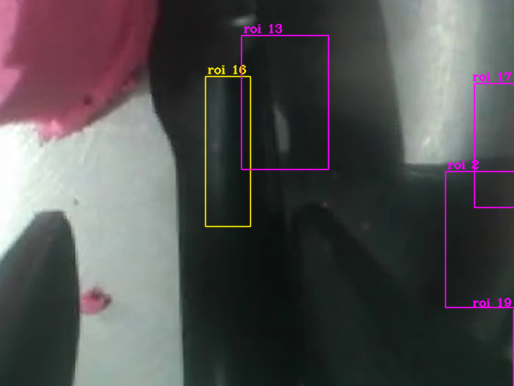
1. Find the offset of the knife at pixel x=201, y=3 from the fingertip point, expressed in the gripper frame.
0 centimetres right, 5 centimetres up and 1 centimetre forward to get there.
